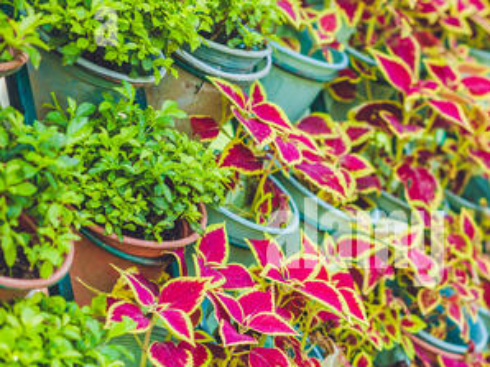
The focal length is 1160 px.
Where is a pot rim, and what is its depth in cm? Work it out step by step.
Pixel: (152, 242)
Edge pixels: (87, 229), (206, 226)
Size in the image = √((206 − 87)² + (229 − 226)²) = 119 px
Physical size ≈ 13.5 cm
Depth = focal length × physical size ÷ size in the image = 1160 × 13.5 ÷ 119 = 131.6 cm
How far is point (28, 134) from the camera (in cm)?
119.6
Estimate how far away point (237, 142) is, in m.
1.47
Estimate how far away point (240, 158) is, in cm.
146.1
